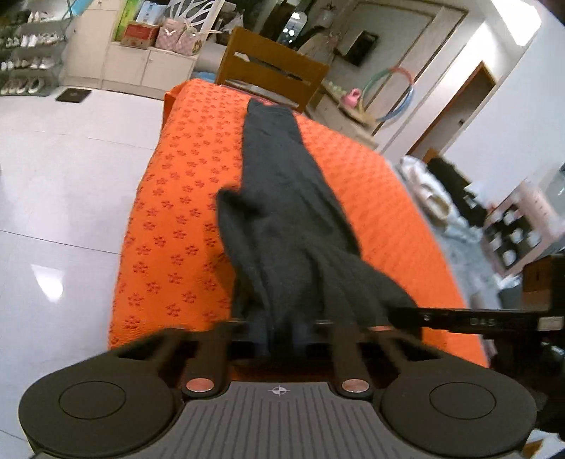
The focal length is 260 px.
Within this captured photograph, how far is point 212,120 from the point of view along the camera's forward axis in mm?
356

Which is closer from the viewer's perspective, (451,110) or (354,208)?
(354,208)

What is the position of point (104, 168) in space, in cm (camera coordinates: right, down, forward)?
(-92.7, -40.7, 113.8)

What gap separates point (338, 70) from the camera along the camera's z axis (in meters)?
3.596

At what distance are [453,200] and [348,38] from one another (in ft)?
14.416

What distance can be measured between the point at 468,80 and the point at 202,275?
3.244 metres

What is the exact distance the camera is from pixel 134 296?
6.42 inches

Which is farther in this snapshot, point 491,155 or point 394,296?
point 491,155

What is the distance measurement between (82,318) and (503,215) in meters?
1.578

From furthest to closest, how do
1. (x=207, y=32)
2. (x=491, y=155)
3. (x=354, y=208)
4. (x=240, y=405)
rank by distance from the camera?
(x=207, y=32), (x=491, y=155), (x=354, y=208), (x=240, y=405)

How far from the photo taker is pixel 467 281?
496mm

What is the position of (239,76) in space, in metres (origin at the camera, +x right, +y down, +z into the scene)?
(-0.146, -0.627, 0.829)

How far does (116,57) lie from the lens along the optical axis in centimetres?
139.1

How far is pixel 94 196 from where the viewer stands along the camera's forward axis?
3.358 ft

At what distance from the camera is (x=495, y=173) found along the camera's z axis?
2.983 ft

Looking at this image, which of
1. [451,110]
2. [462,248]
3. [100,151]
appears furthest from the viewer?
[451,110]

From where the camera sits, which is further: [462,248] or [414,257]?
[462,248]

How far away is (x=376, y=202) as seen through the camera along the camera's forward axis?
0.461 meters

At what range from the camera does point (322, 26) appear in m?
3.741

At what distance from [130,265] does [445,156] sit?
1.533m

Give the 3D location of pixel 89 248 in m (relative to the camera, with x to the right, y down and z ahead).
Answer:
(-0.778, 0.010, 0.883)

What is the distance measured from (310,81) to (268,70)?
0.174m

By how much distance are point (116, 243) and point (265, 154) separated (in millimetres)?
916
